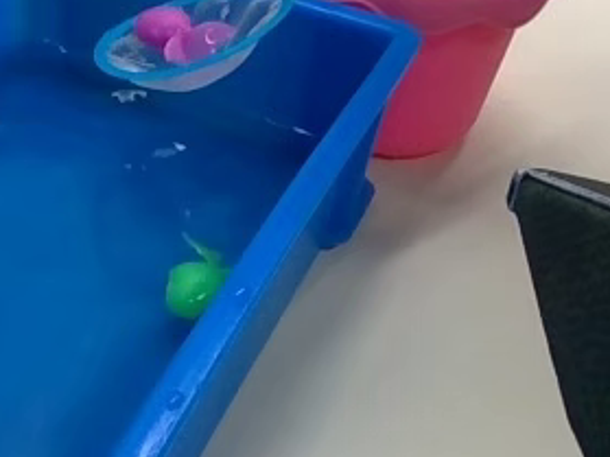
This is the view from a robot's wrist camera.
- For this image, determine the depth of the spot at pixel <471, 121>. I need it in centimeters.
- Estimated at 38cm.
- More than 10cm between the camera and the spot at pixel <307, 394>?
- Yes.
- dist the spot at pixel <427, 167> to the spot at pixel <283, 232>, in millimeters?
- I get 151mm.
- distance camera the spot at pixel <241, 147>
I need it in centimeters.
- Maybe 35cm.
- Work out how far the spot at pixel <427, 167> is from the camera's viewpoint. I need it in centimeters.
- Depth: 37cm.
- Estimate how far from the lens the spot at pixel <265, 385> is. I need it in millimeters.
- Looks like 271mm.
